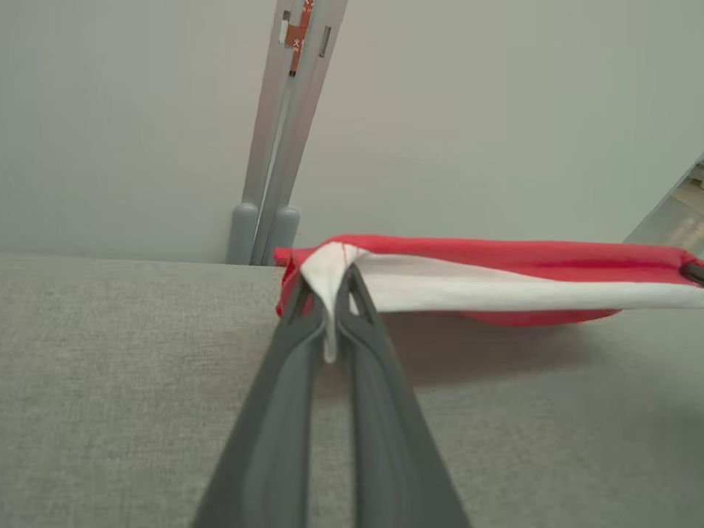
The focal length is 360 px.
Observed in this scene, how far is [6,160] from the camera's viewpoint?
380mm

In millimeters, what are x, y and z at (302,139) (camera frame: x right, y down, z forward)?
(-72, -180, 509)

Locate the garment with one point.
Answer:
(510, 253)

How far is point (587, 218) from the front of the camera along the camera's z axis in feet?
3.02

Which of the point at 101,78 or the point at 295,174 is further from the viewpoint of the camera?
the point at 295,174

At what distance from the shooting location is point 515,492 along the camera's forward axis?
0.19 m

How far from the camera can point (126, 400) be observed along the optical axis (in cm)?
15.5

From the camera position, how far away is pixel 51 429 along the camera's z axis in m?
0.14

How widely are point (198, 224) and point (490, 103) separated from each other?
0.50m

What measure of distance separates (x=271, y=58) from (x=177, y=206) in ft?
0.81

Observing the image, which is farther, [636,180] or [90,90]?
[636,180]

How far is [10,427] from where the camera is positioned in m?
0.13

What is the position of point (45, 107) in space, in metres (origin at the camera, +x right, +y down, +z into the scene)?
(-0.349, -0.179, 0.362)

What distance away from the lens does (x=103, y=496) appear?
0.12m

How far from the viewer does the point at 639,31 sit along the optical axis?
592mm

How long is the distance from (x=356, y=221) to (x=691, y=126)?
80.3cm

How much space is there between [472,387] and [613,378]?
0.15 meters

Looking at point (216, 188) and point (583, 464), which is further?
point (216, 188)
